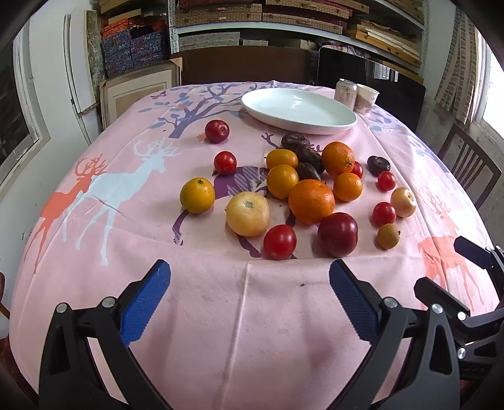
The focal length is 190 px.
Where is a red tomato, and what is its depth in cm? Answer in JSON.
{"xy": [280, 239], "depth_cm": 15.8}
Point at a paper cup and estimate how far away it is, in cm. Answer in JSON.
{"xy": [366, 94], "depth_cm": 39.9}
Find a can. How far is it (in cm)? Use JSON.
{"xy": [345, 93], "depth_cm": 41.4}
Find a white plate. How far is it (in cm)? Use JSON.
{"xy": [287, 108], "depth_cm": 40.5}
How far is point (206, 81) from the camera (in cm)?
102.0
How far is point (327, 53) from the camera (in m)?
2.20
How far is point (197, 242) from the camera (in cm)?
18.0
